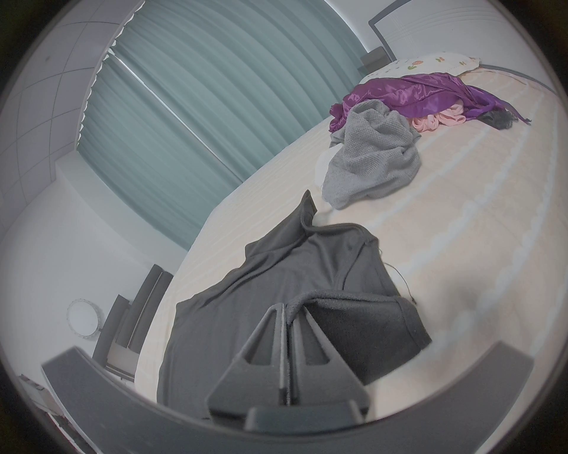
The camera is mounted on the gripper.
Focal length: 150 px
Input: Farther one, point (191, 343) or point (352, 269)?
Output: Point (191, 343)
Input: Give me the direct distance from point (352, 269) to point (250, 280). (in millimetres)
Output: 191mm
Input: Depth reading at point (306, 158) in millimetres?
Output: 547mm
Input: Checking: how far is point (158, 248) from my camera right now in millimetres?
Output: 1886mm
Input: What distance separates point (395, 235) from the camera in millimetres?
Output: 158mm
